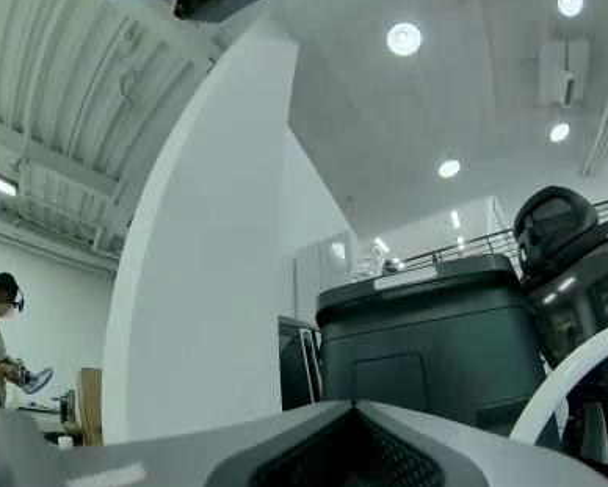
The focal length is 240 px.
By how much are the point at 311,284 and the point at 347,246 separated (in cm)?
44.1

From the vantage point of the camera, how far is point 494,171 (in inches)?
195.72

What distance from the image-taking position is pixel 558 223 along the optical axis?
0.403 metres

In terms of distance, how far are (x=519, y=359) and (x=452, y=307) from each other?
0.184m

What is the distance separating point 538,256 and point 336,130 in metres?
5.309

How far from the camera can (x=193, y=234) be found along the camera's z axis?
37.8 centimetres

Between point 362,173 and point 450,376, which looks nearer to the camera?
point 450,376

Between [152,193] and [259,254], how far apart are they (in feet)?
0.746

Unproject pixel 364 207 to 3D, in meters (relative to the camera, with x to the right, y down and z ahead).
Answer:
(1.690, -1.067, 6.713)

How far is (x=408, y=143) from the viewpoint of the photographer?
5.034m

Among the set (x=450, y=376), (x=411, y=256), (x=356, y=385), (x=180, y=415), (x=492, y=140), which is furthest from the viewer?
(x=411, y=256)

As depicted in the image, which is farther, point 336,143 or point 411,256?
point 411,256

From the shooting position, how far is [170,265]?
0.328m

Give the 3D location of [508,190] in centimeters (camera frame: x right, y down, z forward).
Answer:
(538.4, -173.3, 501.5)

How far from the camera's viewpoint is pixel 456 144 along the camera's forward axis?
4.790 m

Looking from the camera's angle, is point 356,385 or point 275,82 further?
point 275,82

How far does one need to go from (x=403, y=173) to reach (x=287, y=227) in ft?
14.387

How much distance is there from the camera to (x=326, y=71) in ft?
13.882

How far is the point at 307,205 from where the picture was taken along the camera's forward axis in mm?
3074

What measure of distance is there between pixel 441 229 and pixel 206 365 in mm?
7058

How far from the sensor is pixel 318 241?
2194mm

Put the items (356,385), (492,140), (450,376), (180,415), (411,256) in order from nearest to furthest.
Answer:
(180,415) < (450,376) < (356,385) < (492,140) < (411,256)

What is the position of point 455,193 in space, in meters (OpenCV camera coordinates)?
(4.074, -1.554, 5.766)
